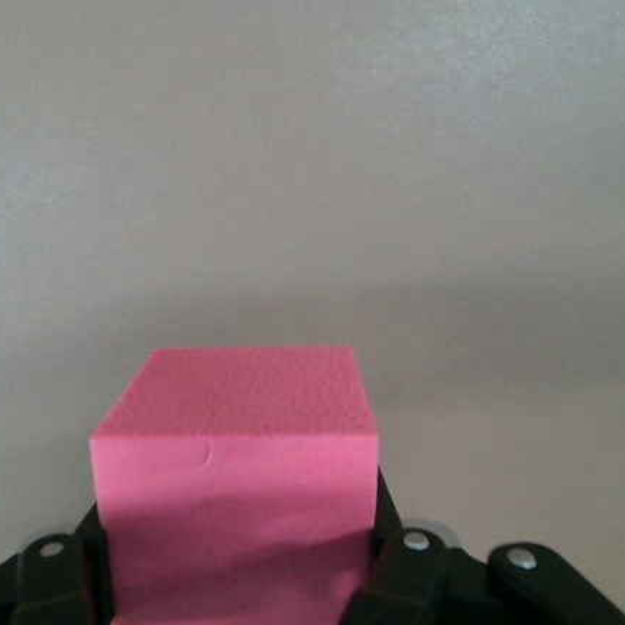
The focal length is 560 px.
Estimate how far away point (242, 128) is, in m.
0.268
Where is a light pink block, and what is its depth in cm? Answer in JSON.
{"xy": [233, 455], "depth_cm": 11.9}
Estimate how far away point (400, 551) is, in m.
0.109
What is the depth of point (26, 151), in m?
0.278
